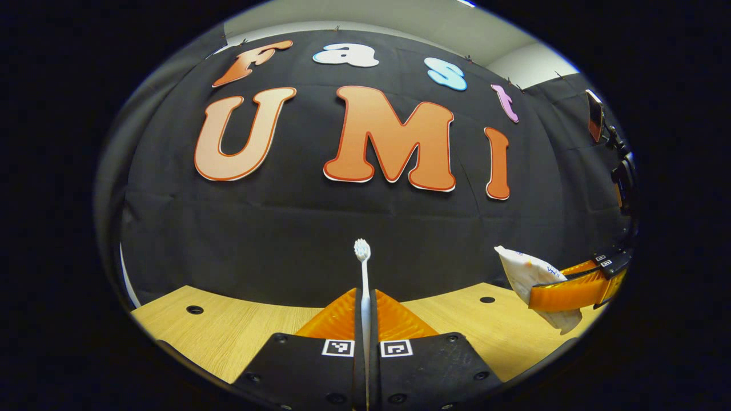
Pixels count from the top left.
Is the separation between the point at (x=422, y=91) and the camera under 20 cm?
no
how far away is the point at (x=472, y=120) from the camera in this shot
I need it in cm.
52.5 cm
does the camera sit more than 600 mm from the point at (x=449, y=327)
no
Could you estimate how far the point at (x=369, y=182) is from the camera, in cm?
45.0 cm
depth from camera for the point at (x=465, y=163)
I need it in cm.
51.4 cm
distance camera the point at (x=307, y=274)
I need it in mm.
425 mm
